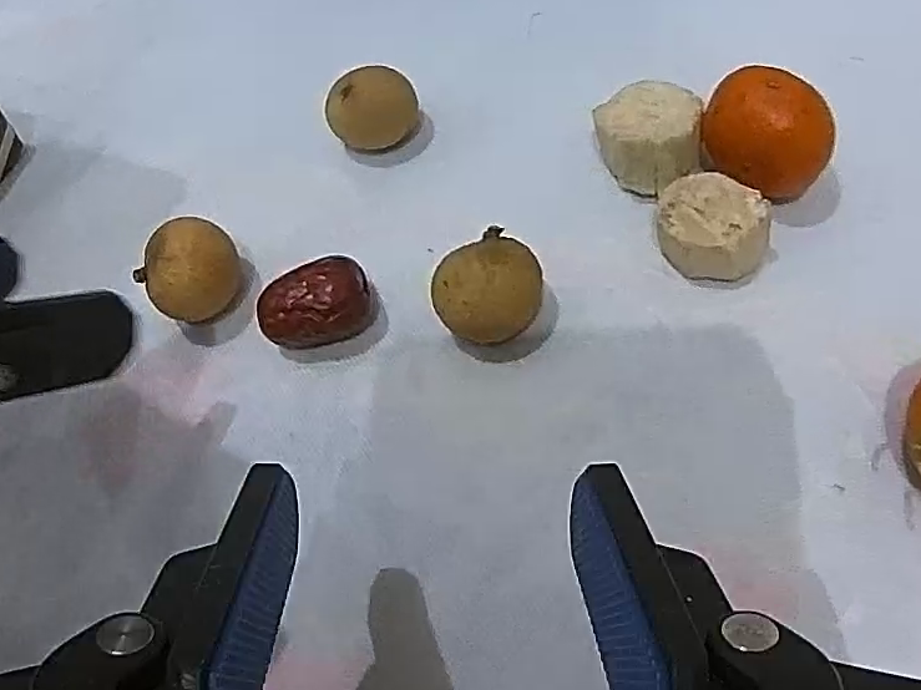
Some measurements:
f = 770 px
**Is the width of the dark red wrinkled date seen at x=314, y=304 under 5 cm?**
yes

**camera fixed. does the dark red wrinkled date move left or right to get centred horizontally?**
right

